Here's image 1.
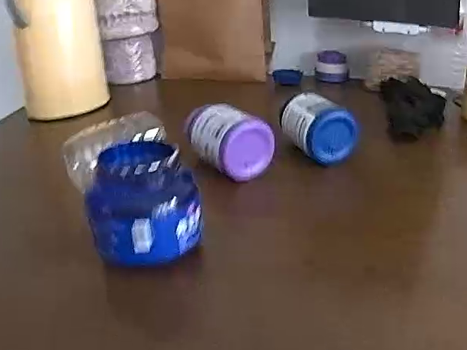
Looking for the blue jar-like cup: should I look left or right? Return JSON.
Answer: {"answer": "left"}
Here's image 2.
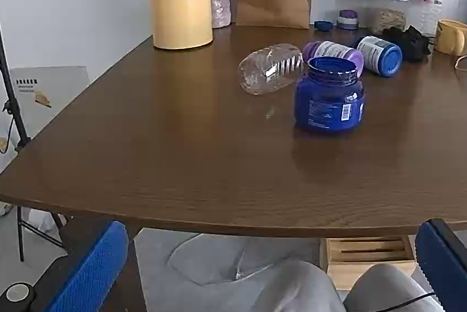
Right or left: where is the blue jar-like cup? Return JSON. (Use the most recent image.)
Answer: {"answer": "right"}
